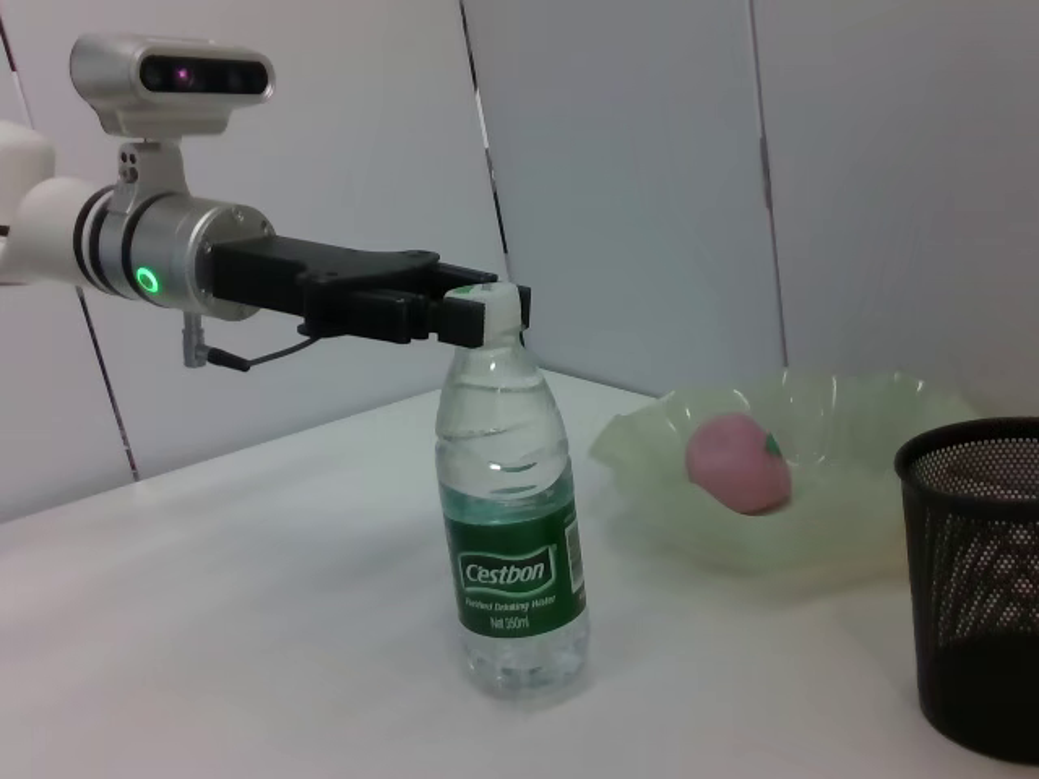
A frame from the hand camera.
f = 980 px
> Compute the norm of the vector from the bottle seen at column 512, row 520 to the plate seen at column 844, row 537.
about 209 mm
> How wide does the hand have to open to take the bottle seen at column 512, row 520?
about 58 mm
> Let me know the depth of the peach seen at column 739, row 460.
about 579 mm
